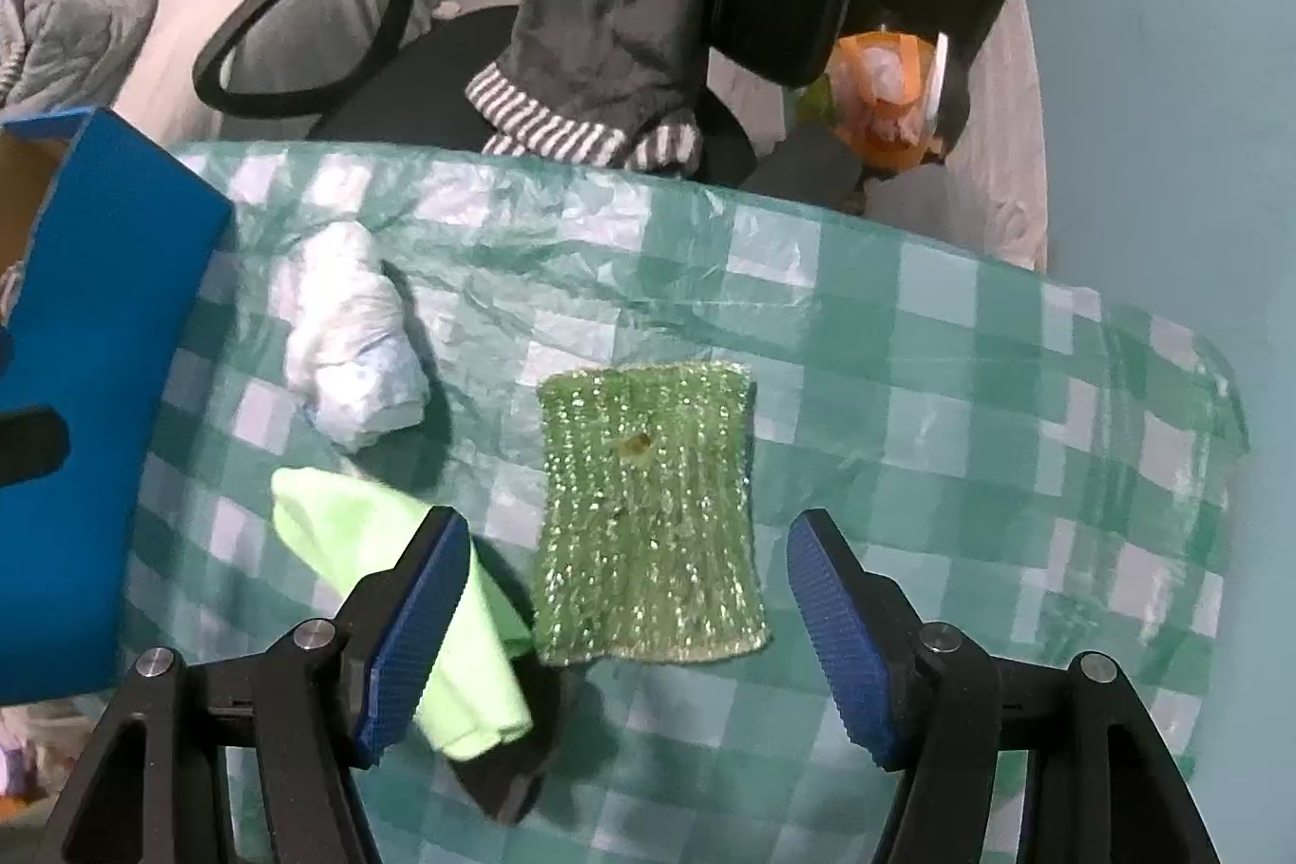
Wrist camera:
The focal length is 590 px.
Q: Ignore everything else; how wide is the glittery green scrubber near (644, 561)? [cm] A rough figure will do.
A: 7 centimetres.
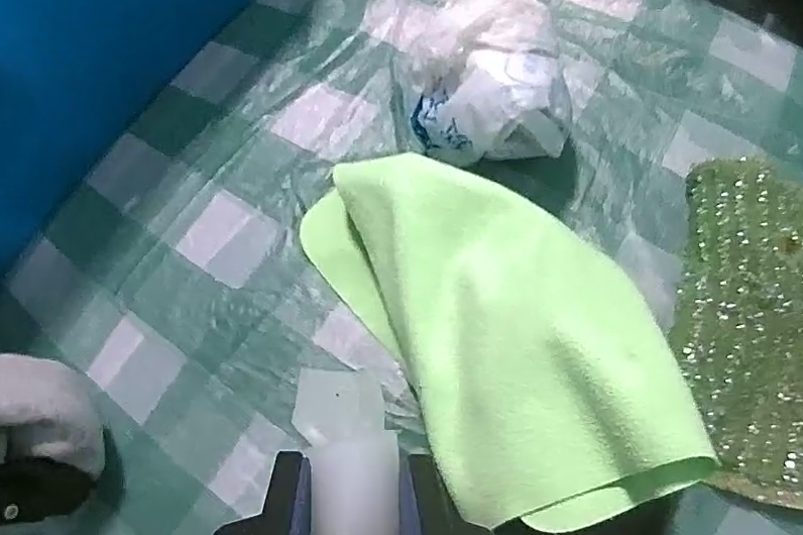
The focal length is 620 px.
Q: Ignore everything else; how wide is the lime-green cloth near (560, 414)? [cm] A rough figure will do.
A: 6 centimetres.
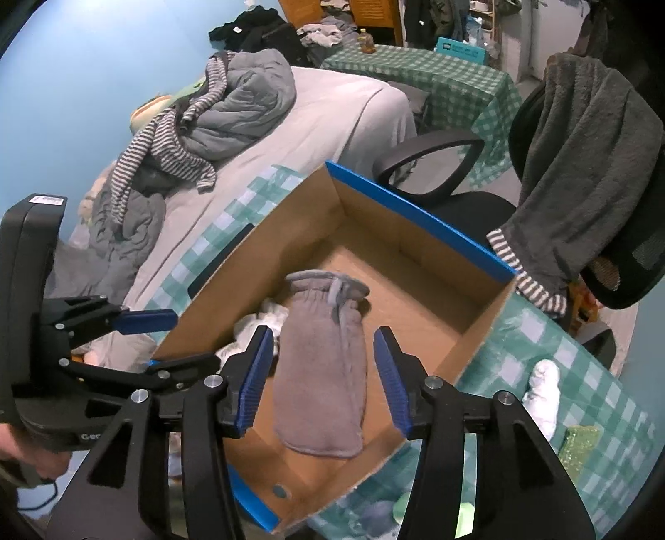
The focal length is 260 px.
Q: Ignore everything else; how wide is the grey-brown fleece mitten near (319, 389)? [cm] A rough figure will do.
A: 9 centimetres.
